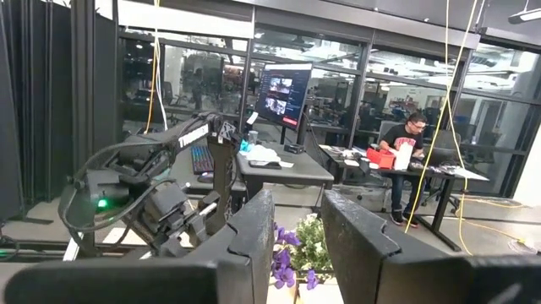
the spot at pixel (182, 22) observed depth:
3.21 m
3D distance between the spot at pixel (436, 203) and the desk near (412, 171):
1.32 m
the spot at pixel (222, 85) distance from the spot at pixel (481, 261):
3.58 m
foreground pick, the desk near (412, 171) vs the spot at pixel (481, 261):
The spot at pixel (481, 261)
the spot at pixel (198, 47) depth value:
3.31 m
